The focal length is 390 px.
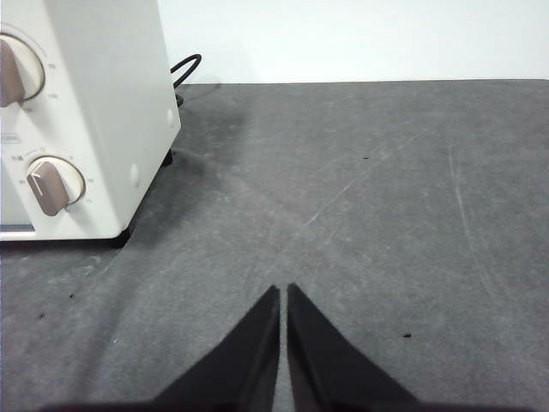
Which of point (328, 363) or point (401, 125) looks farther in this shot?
point (401, 125)

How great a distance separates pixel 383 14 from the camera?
0.618 m

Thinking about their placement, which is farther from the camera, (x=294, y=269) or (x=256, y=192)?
(x=256, y=192)

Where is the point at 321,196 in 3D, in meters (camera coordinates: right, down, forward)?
(0.040, -0.009, 0.382)

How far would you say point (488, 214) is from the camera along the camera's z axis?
35.0 cm

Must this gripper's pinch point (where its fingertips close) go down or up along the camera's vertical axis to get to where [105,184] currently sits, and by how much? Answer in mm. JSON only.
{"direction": "up", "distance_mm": 43}

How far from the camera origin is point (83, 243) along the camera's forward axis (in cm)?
32.9

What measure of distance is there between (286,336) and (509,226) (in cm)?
22.2

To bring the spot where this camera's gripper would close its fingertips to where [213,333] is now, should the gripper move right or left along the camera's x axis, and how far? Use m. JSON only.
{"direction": "left", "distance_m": 0.045}

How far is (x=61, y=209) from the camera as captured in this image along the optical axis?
261 millimetres

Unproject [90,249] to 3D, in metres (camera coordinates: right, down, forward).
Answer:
(-0.158, 0.037, 0.322)

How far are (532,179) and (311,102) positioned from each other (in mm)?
321

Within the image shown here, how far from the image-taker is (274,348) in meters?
0.101

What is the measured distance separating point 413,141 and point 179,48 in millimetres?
421

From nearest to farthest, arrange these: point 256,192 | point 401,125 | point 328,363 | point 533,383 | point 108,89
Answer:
point 328,363 → point 533,383 → point 108,89 → point 256,192 → point 401,125

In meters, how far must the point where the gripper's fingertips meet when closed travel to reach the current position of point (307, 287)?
0.164

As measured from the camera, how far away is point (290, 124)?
1.748ft

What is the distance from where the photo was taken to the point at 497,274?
0.288 m

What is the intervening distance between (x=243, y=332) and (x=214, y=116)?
506 mm

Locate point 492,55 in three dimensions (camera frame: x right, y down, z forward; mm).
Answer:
(353, -250, 649)

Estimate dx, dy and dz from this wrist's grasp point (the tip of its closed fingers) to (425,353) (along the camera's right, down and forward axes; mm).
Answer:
(86, 60, 113)

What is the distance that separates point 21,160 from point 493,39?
2.250 ft

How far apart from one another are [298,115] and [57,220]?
36.3cm

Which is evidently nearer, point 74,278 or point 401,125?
point 74,278

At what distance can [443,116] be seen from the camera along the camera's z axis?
542mm

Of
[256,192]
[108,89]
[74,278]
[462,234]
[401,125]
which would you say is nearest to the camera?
[108,89]

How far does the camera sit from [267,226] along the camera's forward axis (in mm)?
344
